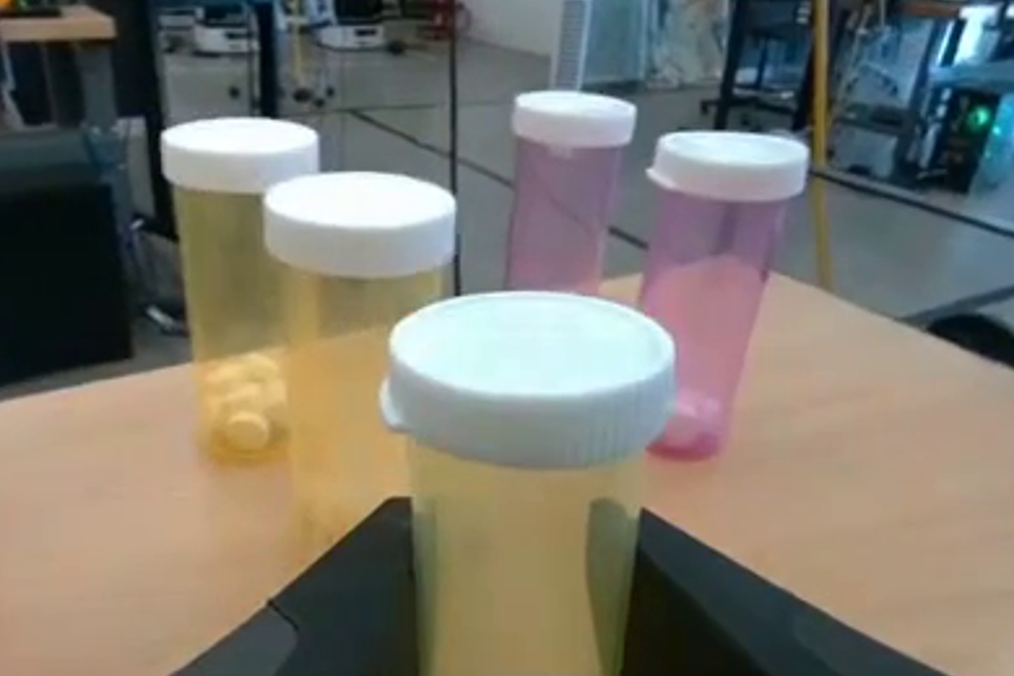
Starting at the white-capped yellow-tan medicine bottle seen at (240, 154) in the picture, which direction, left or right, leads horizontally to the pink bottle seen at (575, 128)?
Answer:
right
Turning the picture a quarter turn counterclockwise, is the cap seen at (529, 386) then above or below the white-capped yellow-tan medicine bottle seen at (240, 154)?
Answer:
above
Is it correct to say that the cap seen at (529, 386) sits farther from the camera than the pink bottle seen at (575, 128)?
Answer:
no
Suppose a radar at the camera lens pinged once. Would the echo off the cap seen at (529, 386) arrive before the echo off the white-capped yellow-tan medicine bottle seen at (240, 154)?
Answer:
yes
